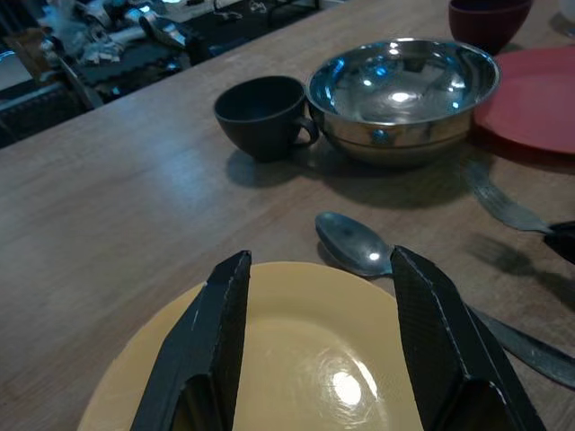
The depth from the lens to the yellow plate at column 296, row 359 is 23.5 centimetres.
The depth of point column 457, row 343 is 7.0 centimetres.
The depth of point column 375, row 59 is 38.9 centimetres.
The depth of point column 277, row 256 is 30.4 centimetres.
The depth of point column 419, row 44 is 38.4 centimetres.
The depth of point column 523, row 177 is 32.4 centimetres.
